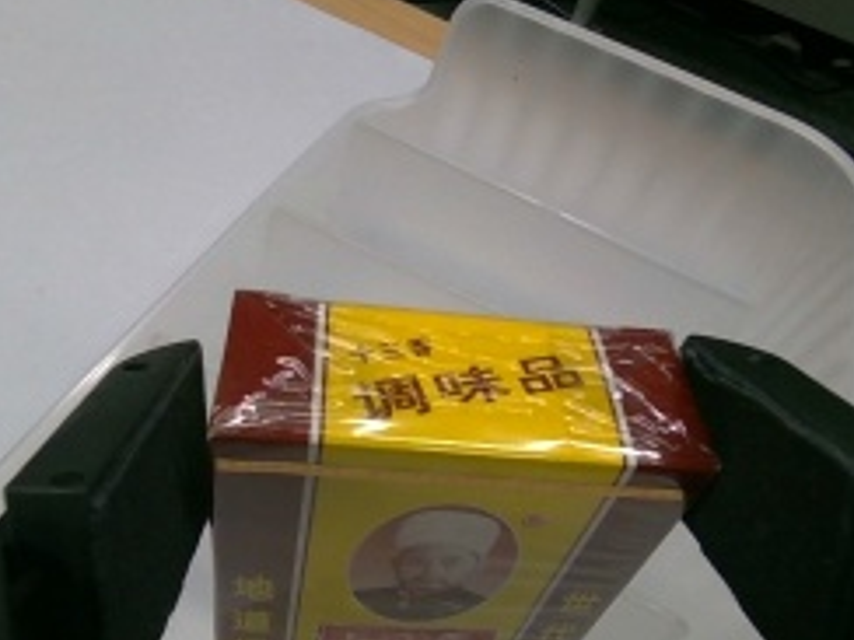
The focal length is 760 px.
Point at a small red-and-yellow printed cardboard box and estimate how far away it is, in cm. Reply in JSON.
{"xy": [463, 456], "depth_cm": 7.5}
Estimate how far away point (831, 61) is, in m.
1.841
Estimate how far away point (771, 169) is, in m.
0.218
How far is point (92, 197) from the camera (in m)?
0.273
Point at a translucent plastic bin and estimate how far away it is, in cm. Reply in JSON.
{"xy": [575, 187], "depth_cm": 25.0}
